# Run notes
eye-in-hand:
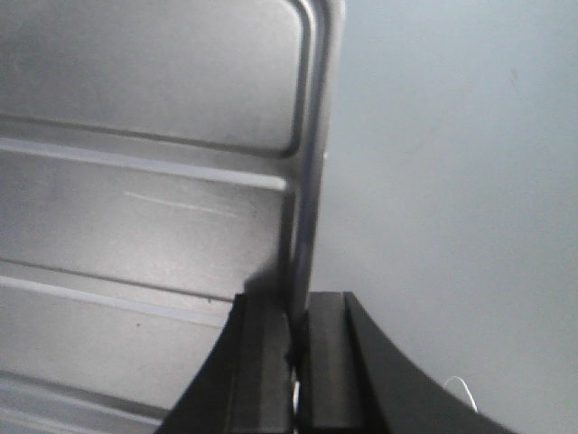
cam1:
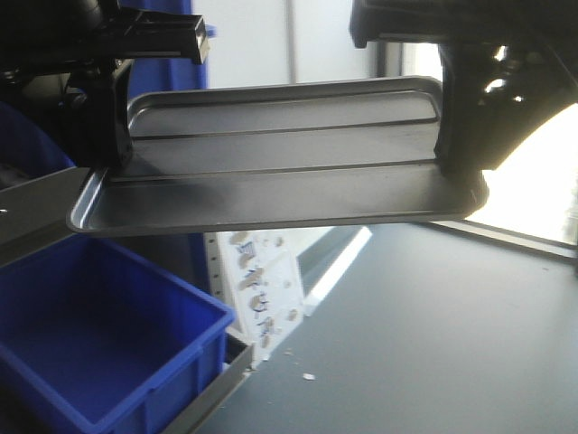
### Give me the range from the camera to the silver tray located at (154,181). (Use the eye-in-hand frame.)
~4.6 in.

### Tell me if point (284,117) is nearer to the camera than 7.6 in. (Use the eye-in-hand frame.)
Yes.

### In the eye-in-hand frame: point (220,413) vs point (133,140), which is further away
Point (133,140).

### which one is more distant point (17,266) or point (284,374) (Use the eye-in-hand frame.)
Point (17,266).

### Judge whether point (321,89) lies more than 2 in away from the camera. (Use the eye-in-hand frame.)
Yes.

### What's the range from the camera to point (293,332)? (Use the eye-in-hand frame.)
~3.9 in.

